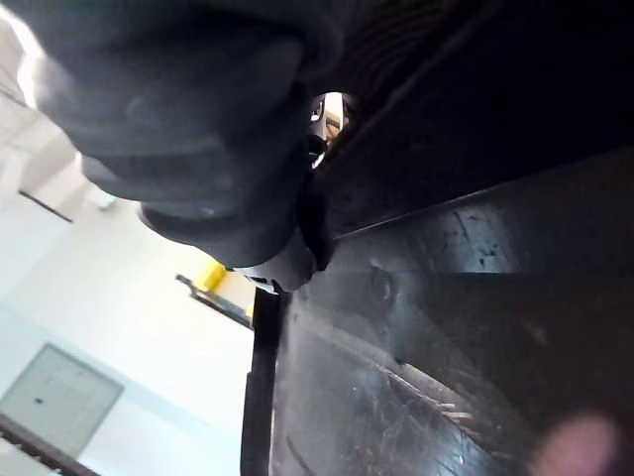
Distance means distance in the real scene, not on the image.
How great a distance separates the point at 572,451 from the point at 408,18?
0.083 meters

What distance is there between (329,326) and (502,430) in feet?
0.257

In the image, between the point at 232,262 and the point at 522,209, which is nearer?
the point at 522,209

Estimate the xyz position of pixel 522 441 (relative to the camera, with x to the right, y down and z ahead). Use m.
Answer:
(0.043, 0.039, 0.061)

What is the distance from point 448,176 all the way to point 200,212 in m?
0.059

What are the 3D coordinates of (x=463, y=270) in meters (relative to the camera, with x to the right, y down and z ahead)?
(0.038, 0.006, 0.076)

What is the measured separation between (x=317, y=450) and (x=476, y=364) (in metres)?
0.110

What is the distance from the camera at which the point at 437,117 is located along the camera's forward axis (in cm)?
6.4

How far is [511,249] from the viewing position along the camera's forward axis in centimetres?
6.5

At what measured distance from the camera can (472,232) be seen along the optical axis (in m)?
0.073

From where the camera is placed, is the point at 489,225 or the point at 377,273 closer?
the point at 489,225

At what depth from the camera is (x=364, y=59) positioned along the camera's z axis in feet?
0.211

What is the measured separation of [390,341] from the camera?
0.100 meters

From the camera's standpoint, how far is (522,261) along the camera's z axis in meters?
0.064

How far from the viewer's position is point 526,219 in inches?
2.47

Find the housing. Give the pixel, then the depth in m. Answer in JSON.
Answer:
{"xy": [467, 326], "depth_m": 0.075}

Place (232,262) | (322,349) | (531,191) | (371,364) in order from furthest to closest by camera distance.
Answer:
(322,349) > (371,364) > (232,262) > (531,191)

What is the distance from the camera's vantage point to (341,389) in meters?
0.128
